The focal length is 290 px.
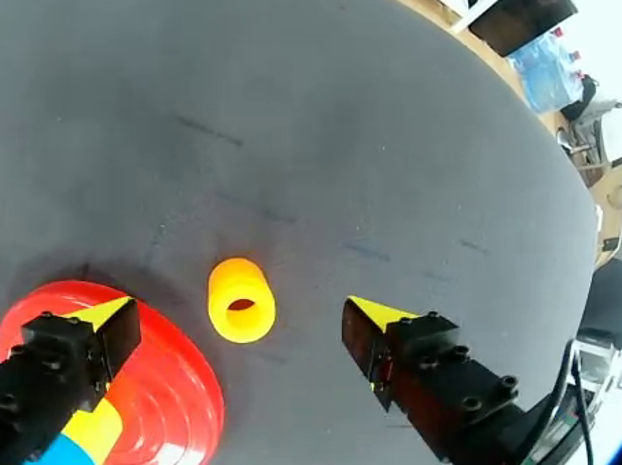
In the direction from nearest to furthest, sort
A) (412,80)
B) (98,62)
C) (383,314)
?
(383,314) < (98,62) < (412,80)

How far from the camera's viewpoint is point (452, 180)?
0.660ft

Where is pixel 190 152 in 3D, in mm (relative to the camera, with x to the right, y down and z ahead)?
(-68, -45, 150)

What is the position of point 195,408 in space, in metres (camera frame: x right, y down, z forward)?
(-0.059, 0.104, 0.135)

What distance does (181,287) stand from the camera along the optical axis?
152 mm

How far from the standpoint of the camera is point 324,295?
17.6 cm

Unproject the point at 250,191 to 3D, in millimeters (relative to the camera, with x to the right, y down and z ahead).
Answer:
(-34, -23, 161)

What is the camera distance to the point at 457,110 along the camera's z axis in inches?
7.98

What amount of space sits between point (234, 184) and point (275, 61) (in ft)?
0.279

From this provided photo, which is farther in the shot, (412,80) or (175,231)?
(412,80)

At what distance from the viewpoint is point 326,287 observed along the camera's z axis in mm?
176

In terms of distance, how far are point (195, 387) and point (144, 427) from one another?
49mm

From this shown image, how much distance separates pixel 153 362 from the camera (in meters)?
0.128

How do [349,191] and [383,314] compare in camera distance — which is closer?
[383,314]

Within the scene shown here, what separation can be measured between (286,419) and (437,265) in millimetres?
151

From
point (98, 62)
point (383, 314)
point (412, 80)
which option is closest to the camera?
point (383, 314)

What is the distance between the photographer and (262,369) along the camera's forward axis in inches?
6.62

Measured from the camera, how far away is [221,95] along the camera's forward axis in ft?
0.501

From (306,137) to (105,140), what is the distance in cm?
12.4

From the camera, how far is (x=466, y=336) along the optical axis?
0.215m

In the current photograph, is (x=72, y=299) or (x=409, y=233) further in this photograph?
(x=409, y=233)

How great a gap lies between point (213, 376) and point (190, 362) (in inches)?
0.88

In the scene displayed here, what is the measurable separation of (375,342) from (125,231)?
14.1 centimetres
